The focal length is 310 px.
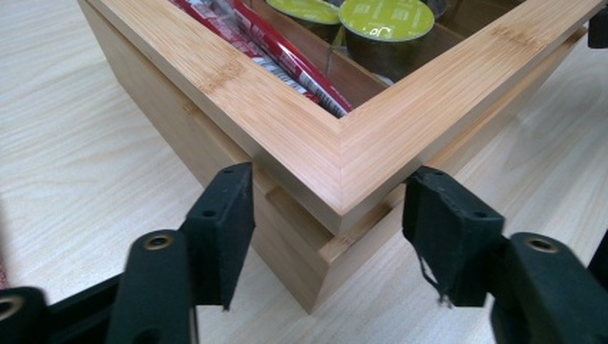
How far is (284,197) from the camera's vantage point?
0.306 ft

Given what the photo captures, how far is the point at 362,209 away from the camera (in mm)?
79

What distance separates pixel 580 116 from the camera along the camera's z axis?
0.255 m

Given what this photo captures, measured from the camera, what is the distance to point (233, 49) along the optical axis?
0.110 m

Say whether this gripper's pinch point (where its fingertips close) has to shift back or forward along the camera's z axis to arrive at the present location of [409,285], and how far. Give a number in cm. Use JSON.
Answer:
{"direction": "forward", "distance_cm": 5.3}

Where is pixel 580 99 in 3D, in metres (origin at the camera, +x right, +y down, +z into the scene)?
(0.240, -0.063, 0.268)

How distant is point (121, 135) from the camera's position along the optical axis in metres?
0.214

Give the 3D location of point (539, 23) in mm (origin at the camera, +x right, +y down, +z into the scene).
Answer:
(98, -62, 128)

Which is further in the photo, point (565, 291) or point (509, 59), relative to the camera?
point (509, 59)

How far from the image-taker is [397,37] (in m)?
0.161

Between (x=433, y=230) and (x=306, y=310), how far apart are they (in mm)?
100

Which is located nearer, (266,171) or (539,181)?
(266,171)

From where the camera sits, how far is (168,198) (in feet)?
0.617

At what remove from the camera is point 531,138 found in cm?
23.7

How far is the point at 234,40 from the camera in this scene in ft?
0.556

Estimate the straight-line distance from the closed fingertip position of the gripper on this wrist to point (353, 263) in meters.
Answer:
0.032

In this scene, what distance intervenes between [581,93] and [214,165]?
1.058 ft

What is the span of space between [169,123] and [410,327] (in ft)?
0.546

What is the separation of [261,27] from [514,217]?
19.1 cm

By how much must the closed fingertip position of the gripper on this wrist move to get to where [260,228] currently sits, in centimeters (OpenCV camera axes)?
(-2.7, 1.6, 1.4)

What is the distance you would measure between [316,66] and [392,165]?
102mm

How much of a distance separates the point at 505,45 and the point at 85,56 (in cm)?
30.4

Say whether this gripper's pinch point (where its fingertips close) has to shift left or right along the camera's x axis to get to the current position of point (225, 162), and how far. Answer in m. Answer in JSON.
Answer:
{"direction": "left", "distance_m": 0.038}

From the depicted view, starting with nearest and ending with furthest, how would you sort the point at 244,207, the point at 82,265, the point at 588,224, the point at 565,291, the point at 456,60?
the point at 565,291, the point at 244,207, the point at 456,60, the point at 82,265, the point at 588,224

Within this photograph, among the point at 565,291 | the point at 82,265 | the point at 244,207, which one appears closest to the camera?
the point at 565,291

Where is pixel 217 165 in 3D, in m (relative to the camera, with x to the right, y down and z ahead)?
(-0.036, -0.003, 0.129)

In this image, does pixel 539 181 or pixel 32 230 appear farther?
pixel 539 181
